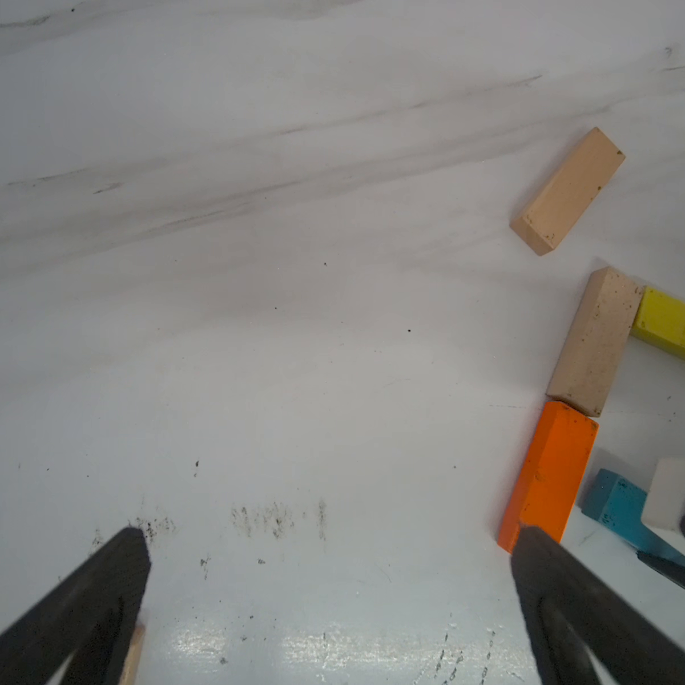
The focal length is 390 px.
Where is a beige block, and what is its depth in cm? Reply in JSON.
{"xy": [583, 379], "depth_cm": 23.5}
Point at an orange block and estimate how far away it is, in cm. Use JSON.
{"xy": [552, 472], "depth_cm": 22.6}
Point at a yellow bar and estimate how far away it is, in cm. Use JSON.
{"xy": [674, 326], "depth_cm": 24.9}
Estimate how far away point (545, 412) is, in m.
0.239
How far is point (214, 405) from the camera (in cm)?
21.9
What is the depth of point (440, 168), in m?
0.257
